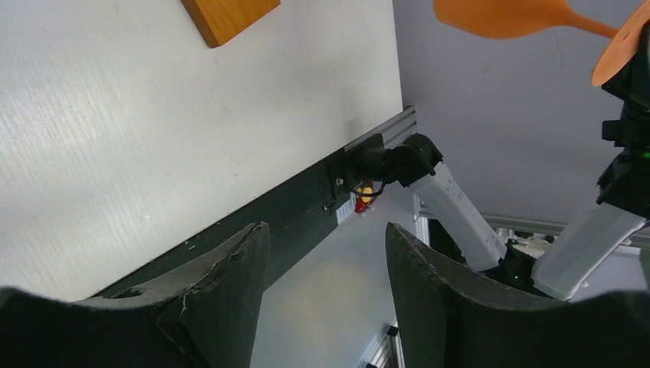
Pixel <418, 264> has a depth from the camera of 4 inches.
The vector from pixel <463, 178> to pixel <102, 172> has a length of 31 inches.
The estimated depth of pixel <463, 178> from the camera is 34 inches.
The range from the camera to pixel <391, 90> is 29 inches.
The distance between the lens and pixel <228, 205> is 16 inches.
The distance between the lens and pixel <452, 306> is 3 inches.
